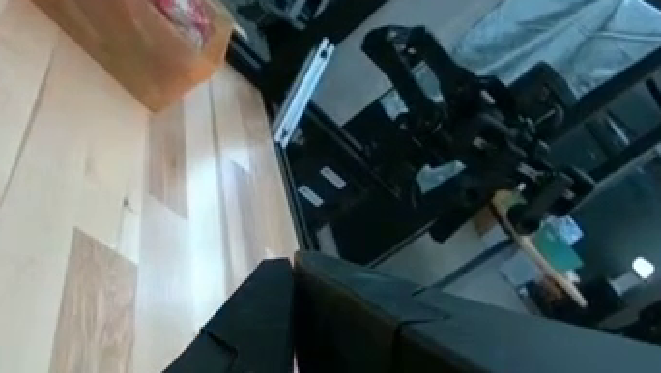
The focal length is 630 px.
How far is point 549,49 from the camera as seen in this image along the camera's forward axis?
10.119 feet

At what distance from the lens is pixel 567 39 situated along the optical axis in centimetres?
306.0

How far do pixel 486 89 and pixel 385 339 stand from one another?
864mm

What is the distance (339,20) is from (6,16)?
45.0 centimetres

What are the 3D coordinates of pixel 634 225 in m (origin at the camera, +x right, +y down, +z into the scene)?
(1.764, 0.225, 4.002)

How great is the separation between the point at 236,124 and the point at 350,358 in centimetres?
61.9

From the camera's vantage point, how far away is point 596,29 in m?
2.993

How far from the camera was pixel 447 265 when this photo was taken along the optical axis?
13.298ft

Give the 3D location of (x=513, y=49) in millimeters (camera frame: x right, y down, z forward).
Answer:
(863, -666, 3181)

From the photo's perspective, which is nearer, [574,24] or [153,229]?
[153,229]

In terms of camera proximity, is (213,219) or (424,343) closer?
(424,343)

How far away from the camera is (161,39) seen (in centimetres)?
49.0

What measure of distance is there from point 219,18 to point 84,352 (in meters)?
0.428

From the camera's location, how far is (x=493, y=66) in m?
3.196

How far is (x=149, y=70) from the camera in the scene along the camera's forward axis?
19.80 inches

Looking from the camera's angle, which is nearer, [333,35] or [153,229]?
[153,229]

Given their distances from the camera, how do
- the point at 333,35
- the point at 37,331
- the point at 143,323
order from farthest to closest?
the point at 333,35 > the point at 143,323 > the point at 37,331

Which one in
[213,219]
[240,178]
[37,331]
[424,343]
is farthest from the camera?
[240,178]

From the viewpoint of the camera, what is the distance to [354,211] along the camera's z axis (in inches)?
38.49

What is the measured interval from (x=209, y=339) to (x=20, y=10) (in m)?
0.454

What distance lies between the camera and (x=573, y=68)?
116.82 inches

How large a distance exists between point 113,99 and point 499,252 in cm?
388.3

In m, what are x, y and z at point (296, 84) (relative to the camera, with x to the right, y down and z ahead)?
(-0.045, -0.129, 0.786)
